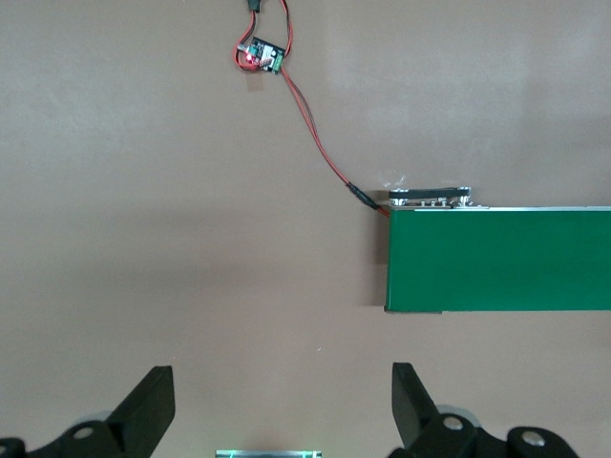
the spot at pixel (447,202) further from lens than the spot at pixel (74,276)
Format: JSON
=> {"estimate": false}
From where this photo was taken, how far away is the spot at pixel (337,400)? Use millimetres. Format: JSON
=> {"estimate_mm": 648}
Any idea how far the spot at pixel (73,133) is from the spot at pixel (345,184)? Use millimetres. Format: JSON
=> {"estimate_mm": 413}
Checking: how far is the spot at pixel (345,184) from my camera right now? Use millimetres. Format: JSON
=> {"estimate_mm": 562}
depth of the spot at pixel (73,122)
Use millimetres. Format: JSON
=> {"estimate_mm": 543}
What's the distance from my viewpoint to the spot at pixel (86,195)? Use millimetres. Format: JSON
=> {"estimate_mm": 568}
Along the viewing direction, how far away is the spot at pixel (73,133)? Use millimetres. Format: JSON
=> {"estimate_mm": 546}
